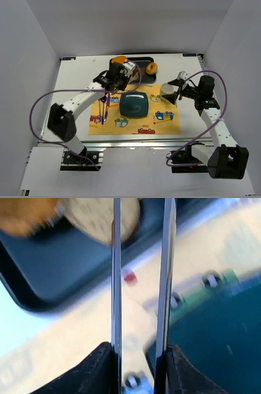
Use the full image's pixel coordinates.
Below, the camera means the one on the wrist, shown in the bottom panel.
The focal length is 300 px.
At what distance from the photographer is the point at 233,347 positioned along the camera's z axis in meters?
0.288

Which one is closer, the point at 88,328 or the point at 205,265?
the point at 205,265

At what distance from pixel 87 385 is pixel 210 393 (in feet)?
0.121

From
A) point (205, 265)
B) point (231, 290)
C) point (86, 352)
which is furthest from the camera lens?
point (86, 352)

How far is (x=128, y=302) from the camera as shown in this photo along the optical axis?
32.6 centimetres

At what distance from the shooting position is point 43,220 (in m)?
0.307

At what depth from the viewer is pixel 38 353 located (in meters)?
0.349

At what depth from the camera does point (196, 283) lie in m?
0.310

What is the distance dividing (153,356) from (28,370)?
0.156 m

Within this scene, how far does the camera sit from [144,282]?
0.323 m

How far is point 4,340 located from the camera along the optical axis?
0.360 meters

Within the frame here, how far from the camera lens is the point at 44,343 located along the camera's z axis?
348mm

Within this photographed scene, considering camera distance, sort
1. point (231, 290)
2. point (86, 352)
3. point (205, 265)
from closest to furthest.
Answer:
point (231, 290), point (205, 265), point (86, 352)

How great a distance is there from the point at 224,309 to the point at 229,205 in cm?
10.9

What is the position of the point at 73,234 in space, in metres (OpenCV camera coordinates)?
(-0.064, -0.069, 0.342)

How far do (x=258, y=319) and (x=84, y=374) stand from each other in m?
0.231

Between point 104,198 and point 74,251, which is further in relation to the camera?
point 74,251

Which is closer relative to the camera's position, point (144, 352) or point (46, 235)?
point (144, 352)

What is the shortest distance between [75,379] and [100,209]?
247 mm

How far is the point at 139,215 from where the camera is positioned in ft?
1.066

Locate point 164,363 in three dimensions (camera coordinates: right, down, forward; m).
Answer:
(0.015, 0.029, 0.123)

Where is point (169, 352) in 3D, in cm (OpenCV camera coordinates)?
(1.7, 2.5, 12.7)

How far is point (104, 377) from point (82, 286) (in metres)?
0.231
